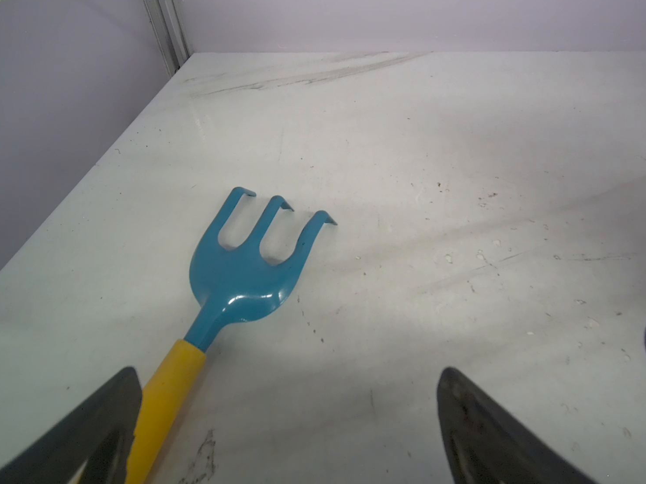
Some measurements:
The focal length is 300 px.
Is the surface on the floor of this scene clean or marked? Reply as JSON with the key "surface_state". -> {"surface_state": "marked"}
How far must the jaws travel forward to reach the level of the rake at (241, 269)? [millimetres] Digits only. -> 72
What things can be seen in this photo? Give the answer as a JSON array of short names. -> ["hand tool with three bent prongs", "white scuffed surface", "pale walls", "dark gripper fingers"]
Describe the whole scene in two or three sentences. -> A small blue garden hand tool with three bent prongs and a yellow handle lies on a white surface marked with scuffs and specks. Pale walls rise at the back and on the left. Two dark gripper fingers reach in from the bottom edge of the view.
